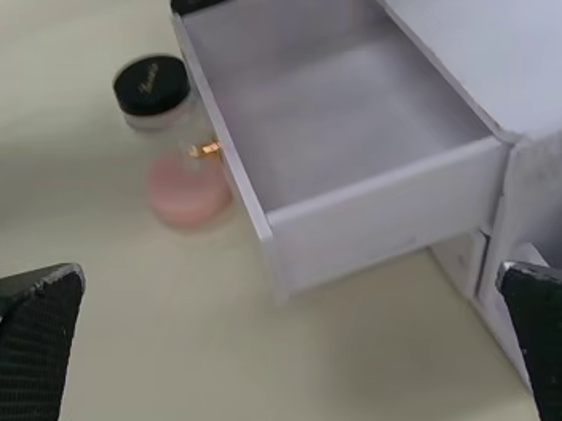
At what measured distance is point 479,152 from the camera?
233 millimetres

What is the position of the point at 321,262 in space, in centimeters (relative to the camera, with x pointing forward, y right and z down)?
(24.4, 1.5, 2.0)

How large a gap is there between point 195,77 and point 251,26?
0.07 m

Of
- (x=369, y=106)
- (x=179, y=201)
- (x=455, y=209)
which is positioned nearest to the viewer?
(x=455, y=209)

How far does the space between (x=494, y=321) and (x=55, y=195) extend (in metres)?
0.27

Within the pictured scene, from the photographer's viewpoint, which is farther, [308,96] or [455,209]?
[308,96]

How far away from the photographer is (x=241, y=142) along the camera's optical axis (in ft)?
1.00

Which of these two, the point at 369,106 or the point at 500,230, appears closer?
the point at 500,230

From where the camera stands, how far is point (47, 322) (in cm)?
8.3

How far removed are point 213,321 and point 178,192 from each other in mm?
90

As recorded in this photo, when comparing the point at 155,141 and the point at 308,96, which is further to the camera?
the point at 155,141

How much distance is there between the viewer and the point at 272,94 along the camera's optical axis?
1.057ft

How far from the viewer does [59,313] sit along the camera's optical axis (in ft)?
0.29

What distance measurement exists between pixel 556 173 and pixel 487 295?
76 mm

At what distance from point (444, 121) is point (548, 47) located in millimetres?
53

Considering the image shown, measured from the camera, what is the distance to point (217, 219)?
36.9 centimetres

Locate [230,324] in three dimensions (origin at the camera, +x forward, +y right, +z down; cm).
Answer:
(32.2, -2.7, 5.9)

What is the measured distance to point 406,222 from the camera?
24.5 centimetres

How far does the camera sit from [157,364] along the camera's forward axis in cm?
31.2

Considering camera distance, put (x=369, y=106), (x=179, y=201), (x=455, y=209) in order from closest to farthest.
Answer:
(x=455, y=209)
(x=369, y=106)
(x=179, y=201)

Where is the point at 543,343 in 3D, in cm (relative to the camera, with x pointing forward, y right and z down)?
(9.2, 3.8, 1.9)

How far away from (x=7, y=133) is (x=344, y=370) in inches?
11.68

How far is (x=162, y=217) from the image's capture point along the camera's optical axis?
0.37 meters
